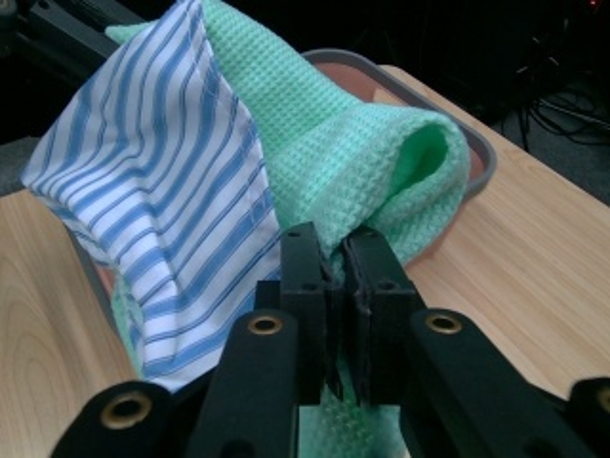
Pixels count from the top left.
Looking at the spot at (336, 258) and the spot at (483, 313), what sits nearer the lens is the spot at (336, 258).
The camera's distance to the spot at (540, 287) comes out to 33 cm.
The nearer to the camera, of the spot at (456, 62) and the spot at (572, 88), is the spot at (456, 62).
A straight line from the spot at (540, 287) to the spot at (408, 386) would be 31 cm long.
